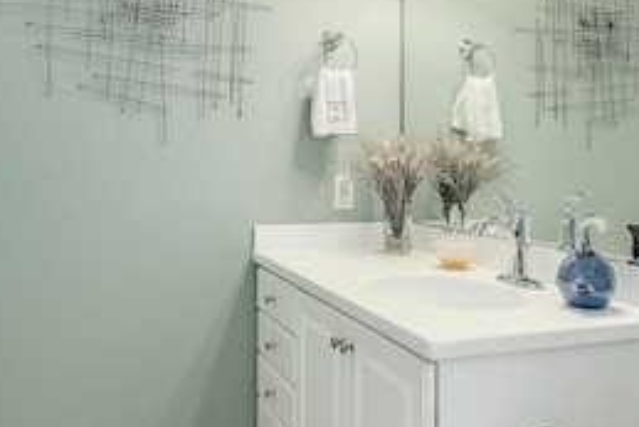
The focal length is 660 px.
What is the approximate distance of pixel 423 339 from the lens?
1.18 m

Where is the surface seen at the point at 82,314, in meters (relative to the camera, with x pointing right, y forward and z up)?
(-0.73, 2.01, -0.30)

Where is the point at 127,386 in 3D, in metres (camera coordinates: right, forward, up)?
(-0.61, 2.08, -0.53)

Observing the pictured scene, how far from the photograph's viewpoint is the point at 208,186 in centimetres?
210

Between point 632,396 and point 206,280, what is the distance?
125cm

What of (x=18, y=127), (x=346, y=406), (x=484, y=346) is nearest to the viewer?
(x=484, y=346)

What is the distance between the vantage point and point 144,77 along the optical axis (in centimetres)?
199

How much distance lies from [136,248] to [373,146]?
0.86 m

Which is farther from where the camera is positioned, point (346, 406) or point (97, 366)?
point (97, 366)

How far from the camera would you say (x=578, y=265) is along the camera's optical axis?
1.41 m

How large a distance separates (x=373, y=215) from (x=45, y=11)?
49.8 inches

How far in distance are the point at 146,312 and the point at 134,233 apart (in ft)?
0.83

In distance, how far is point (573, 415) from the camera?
130 centimetres

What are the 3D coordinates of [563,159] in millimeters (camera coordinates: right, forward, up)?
(603, 1679, 144)

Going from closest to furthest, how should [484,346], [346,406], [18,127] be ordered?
[484,346], [346,406], [18,127]

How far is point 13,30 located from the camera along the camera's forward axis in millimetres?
1844

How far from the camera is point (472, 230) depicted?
198 cm

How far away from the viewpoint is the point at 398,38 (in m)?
2.33

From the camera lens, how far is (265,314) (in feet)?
6.87

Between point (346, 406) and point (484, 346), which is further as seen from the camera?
point (346, 406)

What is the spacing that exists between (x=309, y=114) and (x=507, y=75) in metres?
0.66

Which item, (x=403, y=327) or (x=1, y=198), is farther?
(x=1, y=198)

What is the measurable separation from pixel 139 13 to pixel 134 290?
86cm
